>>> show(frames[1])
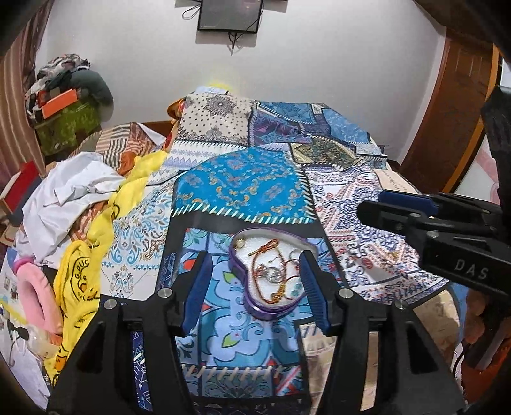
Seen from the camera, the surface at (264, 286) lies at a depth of 18.2 cm.
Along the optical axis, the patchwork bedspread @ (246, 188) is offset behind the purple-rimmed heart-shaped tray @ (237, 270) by 12.2 cm.
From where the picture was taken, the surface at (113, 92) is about 103.8 cm away.
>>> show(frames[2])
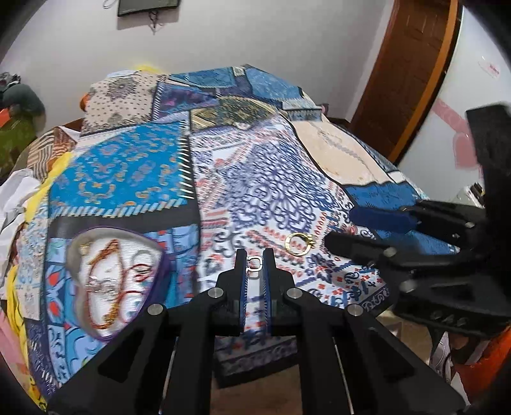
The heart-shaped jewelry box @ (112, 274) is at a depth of 12.2 cm.
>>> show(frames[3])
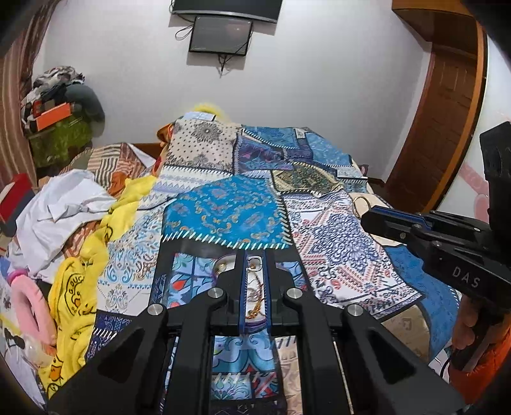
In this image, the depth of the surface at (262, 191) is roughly 45.4 cm.
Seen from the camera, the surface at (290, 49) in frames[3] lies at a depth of 109.5 cm.
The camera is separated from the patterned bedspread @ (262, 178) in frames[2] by 18.9 cm.
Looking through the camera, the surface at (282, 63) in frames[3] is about 117.2 cm away.
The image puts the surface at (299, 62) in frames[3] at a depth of 117.3 cm.
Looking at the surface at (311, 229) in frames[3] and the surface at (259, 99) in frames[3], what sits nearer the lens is the surface at (311, 229) in frames[3].
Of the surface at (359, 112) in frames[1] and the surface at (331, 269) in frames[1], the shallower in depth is the surface at (331, 269) in frames[1].
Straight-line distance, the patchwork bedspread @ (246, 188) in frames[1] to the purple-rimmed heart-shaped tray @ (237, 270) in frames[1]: 15.5 cm.
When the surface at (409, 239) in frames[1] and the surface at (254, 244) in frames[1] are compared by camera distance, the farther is the surface at (254, 244) in frames[1].
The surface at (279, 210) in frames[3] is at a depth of 38.1 cm.
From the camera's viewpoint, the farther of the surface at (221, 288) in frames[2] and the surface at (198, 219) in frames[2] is the surface at (198, 219) in frames[2].
